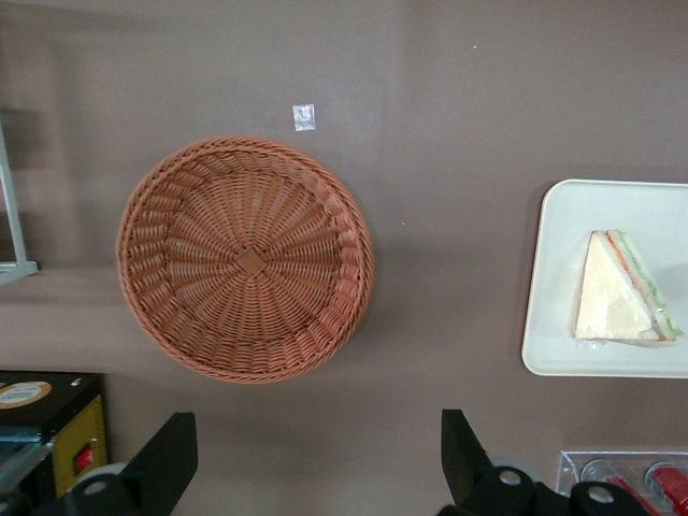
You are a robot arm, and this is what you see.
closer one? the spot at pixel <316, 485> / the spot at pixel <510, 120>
Of the spot at pixel <510, 120> and the spot at pixel <316, 485>, the one nearer the lens is the spot at pixel <510, 120>.

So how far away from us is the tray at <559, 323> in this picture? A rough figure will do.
Seen from the camera, the tray at <559, 323> lies at a depth of 561mm.

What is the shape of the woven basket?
The woven basket is round.

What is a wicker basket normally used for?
Holding or serving items

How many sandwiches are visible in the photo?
There is one sandwich.

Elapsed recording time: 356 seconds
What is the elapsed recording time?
356 seconds

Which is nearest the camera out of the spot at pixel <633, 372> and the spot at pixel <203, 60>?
Comparing the spot at pixel <633, 372> with the spot at pixel <203, 60>, the nearer to the camera is the spot at pixel <203, 60>.

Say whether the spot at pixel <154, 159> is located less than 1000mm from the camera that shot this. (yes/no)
yes

